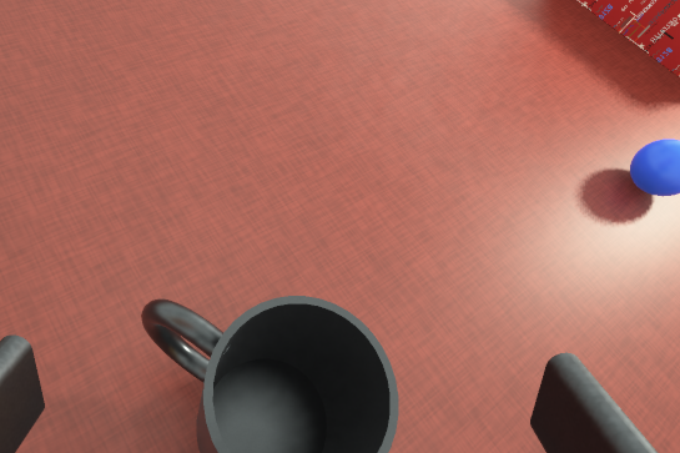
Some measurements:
How far laterally do the gripper fingers have to travel to be aligned with the mug at <285, 397>?
=> 0.4 centimetres left
Estimate the gripper-frame move that brings the fingertips to the spot at <196, 40>.
=> 7.5 centimetres left, 5.4 centimetres up and 30.4 centimetres forward
Is the ball at <661, 167> less than 30 centimetres away from the gripper tips or not?
=> Nope
Would a 15 centimetres advance of the TCP along its approach vector fall short of the spot at <590, 201>?
=> Yep
Along the gripper's forward direction, how far do the fingertips have left to the mug at <285, 397>?
=> 10.9 centimetres
What vertical jog, in the tool frame, puts the fingertips in line with the mug at <285, 397>?
=> 10.7 centimetres down
Along the gripper's pointing direction, how far is the fingertip plane from the spot at <565, 126>?
=> 31.9 centimetres
On which side, left or right, of the fingers is the spot at <590, 201>?
=> Right
